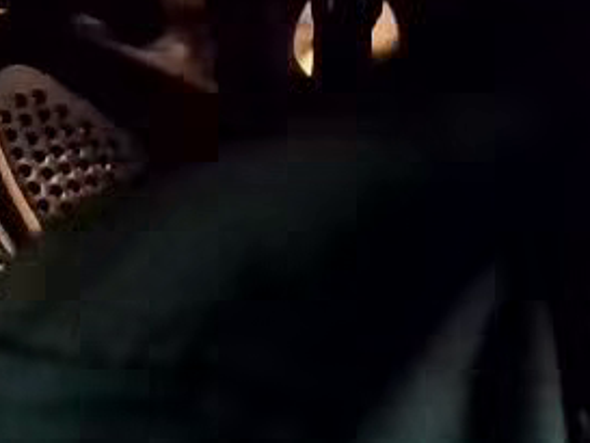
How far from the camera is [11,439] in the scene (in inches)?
2.32

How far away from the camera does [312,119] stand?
0.09m

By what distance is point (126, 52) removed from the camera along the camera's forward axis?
136 millimetres

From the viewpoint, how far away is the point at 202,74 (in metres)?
0.13

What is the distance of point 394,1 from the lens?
3.85 inches

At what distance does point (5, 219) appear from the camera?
41.3 centimetres

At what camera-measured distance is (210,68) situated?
129 millimetres

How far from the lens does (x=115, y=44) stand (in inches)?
5.27

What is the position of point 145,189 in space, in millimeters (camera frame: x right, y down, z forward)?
(-17, -4, 79)

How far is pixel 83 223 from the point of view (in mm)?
77
